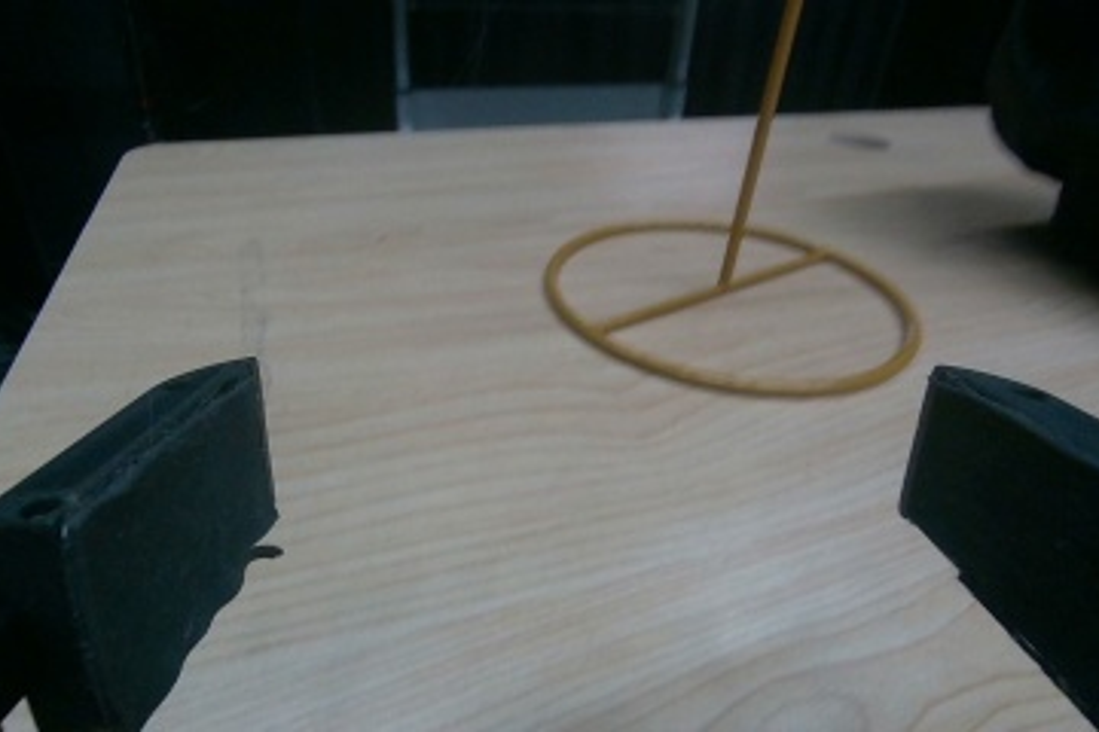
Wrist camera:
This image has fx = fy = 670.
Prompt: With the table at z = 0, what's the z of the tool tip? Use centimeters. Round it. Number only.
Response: 7

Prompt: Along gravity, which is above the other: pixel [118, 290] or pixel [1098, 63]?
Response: pixel [1098, 63]

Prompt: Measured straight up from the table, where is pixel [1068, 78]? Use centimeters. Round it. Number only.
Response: 9

